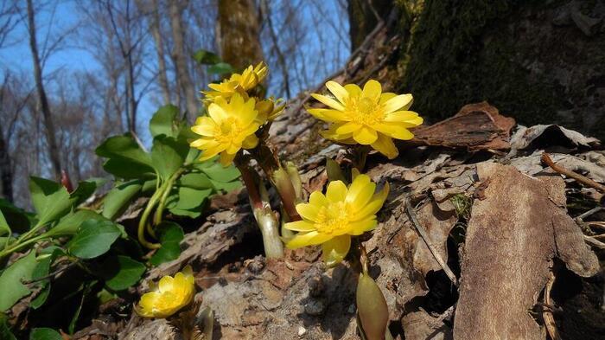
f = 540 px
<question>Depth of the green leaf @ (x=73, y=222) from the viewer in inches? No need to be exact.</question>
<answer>About 9 inches</answer>
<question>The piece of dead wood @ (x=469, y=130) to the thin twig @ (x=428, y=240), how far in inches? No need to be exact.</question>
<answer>About 3 inches</answer>
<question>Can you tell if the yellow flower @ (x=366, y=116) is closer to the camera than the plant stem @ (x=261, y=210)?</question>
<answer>Yes</answer>
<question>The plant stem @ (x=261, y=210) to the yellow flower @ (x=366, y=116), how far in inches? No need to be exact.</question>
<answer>About 3 inches</answer>
